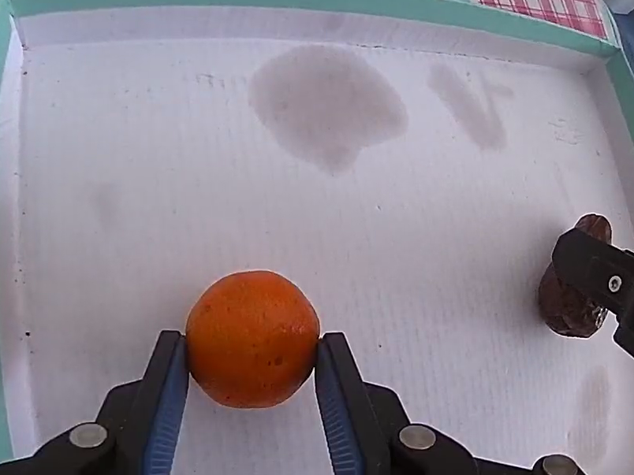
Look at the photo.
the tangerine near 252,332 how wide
3.3 cm
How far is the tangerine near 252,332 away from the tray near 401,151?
9.7 cm
